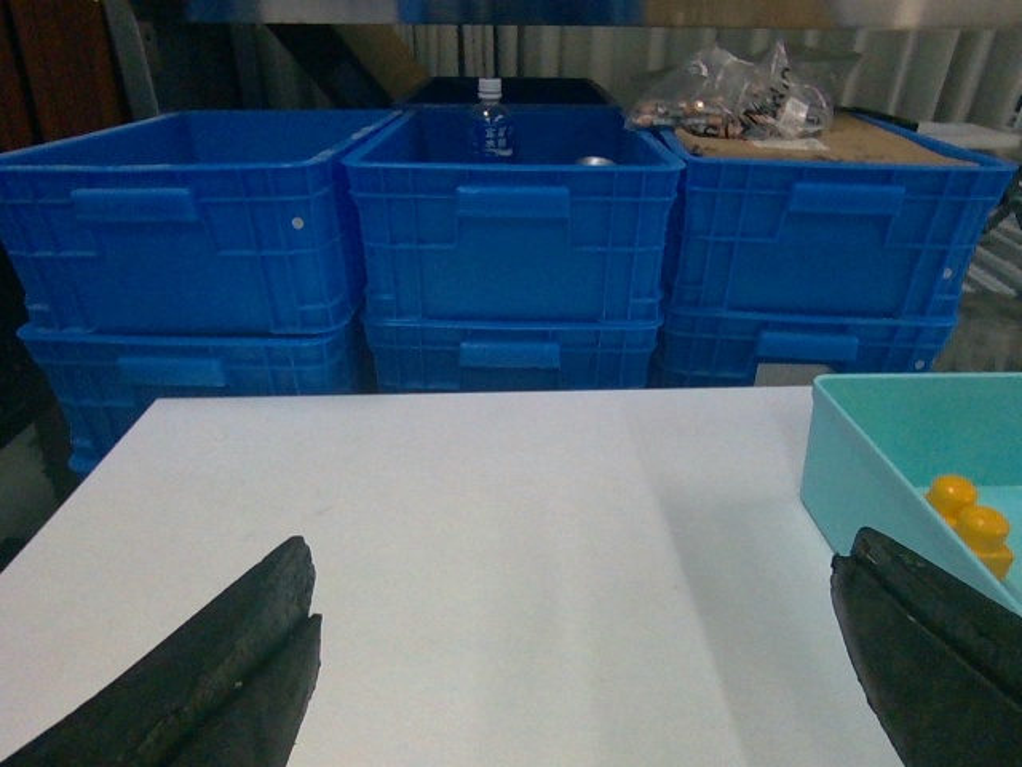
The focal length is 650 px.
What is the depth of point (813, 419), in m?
0.45
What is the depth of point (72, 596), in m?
0.41
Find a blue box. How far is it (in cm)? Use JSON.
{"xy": [545, 238], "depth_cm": 60.8}
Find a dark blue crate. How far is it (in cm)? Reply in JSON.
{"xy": [435, 355], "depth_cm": 67.3}
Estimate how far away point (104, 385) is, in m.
0.64
